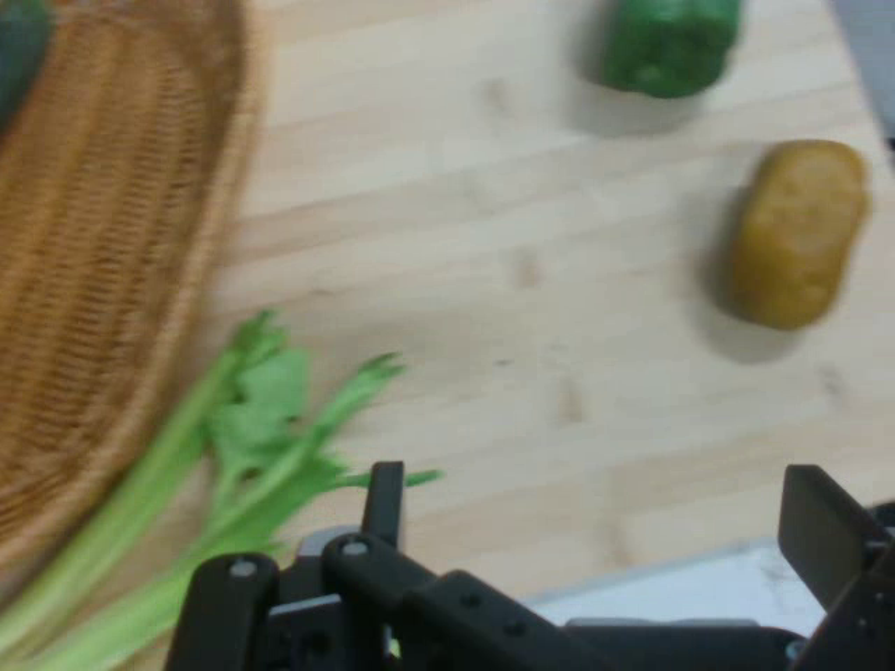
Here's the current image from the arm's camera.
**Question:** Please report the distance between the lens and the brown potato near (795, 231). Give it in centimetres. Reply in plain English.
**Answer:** From the lens, the brown potato near (795, 231) is about 38.0 cm away.

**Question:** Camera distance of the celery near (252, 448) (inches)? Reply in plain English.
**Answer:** The depth of the celery near (252, 448) is 15.4 in.

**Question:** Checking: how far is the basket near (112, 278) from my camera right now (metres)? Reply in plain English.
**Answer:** The basket near (112, 278) appears at a camera distance of 0.419 m.

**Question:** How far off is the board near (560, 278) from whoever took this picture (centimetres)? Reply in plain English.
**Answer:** The z-distance from the camera to the board near (560, 278) is 42.5 cm.

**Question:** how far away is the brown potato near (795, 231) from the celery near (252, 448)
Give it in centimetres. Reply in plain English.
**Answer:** Going straight from the celery near (252, 448) to the brown potato near (795, 231) covers 26.4 cm.

